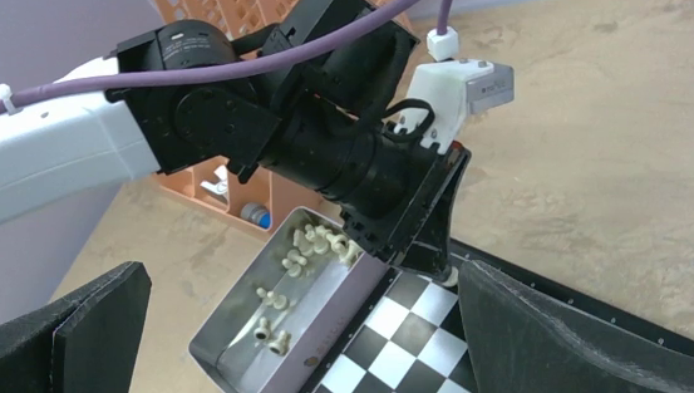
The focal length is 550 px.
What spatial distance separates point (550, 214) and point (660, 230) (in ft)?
0.28

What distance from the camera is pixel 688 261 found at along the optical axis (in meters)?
0.41

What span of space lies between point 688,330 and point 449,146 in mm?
209

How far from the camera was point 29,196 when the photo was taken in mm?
278

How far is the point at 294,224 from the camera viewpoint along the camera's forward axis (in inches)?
22.77

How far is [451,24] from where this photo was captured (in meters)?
0.73

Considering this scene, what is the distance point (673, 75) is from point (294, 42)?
0.39 meters

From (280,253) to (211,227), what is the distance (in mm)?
170

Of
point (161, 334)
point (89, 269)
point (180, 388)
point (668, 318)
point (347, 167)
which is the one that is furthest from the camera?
point (89, 269)

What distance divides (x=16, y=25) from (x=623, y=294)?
854mm

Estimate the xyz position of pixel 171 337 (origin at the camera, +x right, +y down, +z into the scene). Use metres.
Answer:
(-0.207, 0.165, 0.622)

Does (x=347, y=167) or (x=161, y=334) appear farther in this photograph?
(x=161, y=334)

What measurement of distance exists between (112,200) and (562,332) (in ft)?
2.99

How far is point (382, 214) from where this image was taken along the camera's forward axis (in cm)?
38.4

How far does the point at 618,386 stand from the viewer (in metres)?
0.08

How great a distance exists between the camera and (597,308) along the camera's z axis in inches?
16.09

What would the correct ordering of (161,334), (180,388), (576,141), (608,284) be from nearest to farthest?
(608,284)
(576,141)
(180,388)
(161,334)

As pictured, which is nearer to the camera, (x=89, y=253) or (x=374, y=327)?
(x=374, y=327)

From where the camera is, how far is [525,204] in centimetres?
51.0

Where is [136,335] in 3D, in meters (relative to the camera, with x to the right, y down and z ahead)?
(-0.055, 0.036, 0.136)

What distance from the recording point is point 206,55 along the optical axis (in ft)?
0.93

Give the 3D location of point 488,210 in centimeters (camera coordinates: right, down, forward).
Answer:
(13.2, 1.4, 52.5)

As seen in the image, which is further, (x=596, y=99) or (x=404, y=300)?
(x=596, y=99)
